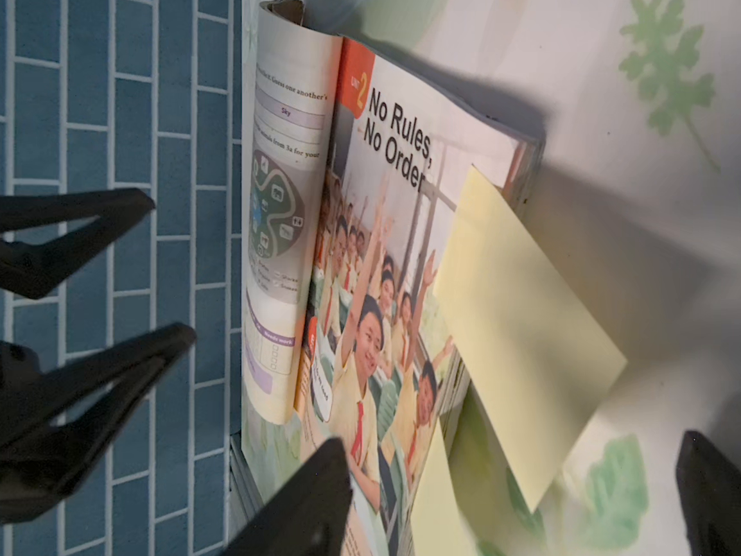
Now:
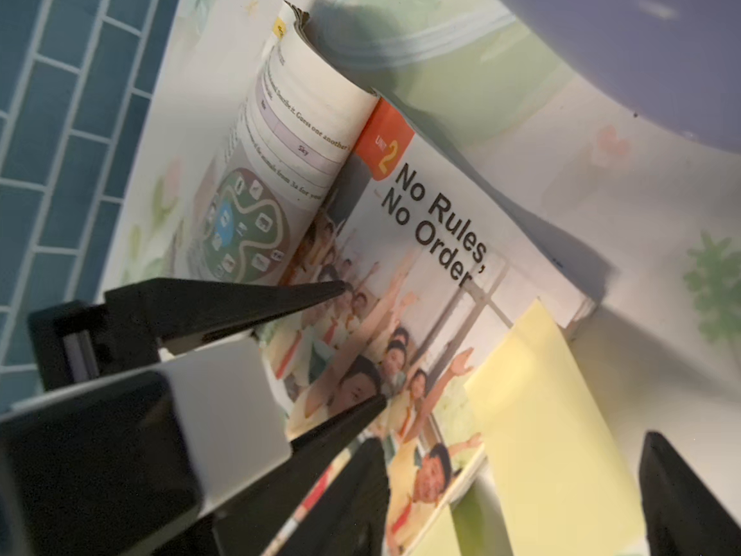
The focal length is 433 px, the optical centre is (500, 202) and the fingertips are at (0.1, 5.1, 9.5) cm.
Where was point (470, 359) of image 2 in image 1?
[435, 262]
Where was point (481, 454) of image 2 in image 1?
[453, 357]
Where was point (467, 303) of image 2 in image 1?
[425, 205]
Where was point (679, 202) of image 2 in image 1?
out of view
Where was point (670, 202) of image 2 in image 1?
out of view
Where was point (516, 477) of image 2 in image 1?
[486, 368]
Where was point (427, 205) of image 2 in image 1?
[389, 121]
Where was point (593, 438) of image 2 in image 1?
[549, 296]
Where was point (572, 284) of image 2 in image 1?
[503, 132]
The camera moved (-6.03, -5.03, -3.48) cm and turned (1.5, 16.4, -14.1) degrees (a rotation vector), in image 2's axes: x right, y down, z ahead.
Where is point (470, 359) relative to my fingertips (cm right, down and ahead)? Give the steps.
Match in image 1: (435, 262)
Lens distortion: small
Corrected for the turn = (435, 262) rotated by (-1.5, -16.4, 14.1) degrees = (283, 244)
Parallax in x = 283 - 470 = -187 px
Pixels from centre = 283 - 500 = -217 px
Depth = (focal length × move right - pixels from centre × move ahead) / parallax = (433 × (-6.03) - (-217) × (-3.48)) / (-187) = (-2610.99 - 755.16) / (-187) = -3366.15 / (-187) = 18.0 cm
Right of the camera ≈ -1.2 cm
Down from the camera ≈ 6.1 cm
From the fingertips = (right, down, depth) - fingertips = (-1.2, 6.1, 18.0) - (0.1, 5.1, 9.5) = (-1.3, 1.0, 8.5) cm
Would closing now pinch that exact spot? no
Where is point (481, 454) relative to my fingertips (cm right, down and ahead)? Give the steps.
Match in image 1: (453, 357)
Lens distortion: small
Corrected for the turn = (453, 357) rotated by (-1.5, -16.4, 14.1) degrees = (277, 351)
Parallax in x = 277 - 481 = -204 px
Pixels from centre = 277 - 500 = -223 px
Depth = (focal length × move right - pixels from centre × move ahead) / parallax = (433 × (-6.03) - (-223) × (-3.48)) / (-204) = (-2610.99 - 776.04) / (-204) = -3387.03 / (-204) = 16.6 cm
Right of the camera ≈ -0.7 cm
Down from the camera ≈ 9.0 cm
From the fingertips = (right, down, depth) - fingertips = (-0.7, 9.0, 16.6) - (0.1, 5.1, 9.5) = (-0.8, 3.9, 7.1) cm
Would closing now pinch that exact spot? no
